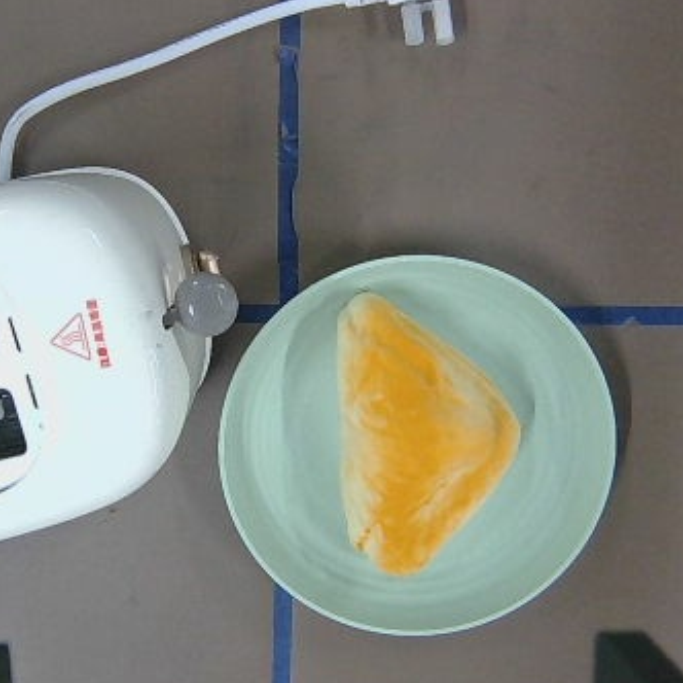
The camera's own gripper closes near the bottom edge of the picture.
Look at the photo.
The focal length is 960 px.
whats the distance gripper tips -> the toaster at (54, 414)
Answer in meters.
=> about 0.202 meters
